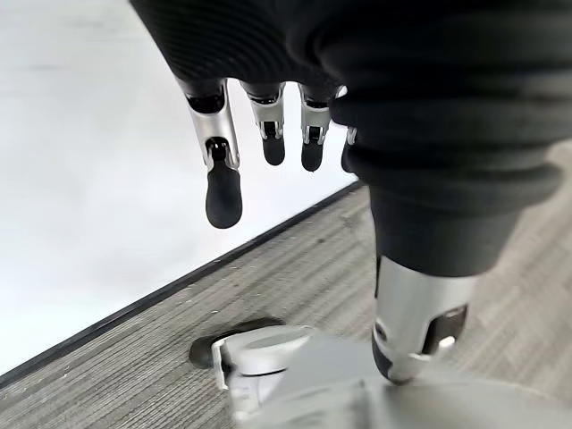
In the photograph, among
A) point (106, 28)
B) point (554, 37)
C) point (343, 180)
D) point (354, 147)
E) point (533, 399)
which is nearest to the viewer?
point (554, 37)

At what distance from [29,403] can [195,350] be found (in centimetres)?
26.8

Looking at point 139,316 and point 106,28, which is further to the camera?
point 139,316

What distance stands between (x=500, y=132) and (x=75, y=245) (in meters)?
0.48

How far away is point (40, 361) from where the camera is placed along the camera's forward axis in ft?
1.56

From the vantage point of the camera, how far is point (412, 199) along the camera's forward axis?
64mm

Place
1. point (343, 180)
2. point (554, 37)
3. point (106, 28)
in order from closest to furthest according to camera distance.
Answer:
point (554, 37), point (106, 28), point (343, 180)

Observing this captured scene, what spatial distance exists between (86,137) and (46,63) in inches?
3.01

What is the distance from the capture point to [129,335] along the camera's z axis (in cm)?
51.9

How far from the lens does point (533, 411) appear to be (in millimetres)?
107

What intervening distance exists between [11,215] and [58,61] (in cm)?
18.3

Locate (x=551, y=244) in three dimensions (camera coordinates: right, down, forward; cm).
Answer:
(80.0, 4.3, 86.2)

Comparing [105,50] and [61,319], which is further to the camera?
[61,319]

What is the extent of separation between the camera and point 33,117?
286 mm

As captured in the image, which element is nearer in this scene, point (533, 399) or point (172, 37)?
point (172, 37)

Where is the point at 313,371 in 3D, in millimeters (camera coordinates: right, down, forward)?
(13, 90, 179)

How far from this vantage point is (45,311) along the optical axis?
0.43 m

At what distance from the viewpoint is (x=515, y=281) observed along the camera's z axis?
0.78 metres

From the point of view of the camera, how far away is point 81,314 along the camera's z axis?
1.557ft

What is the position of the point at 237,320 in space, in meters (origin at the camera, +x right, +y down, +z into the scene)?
(-0.112, 0.183, 0.570)

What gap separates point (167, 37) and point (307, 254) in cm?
58.8

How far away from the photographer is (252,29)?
0.07 meters

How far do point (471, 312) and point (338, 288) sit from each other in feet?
1.20
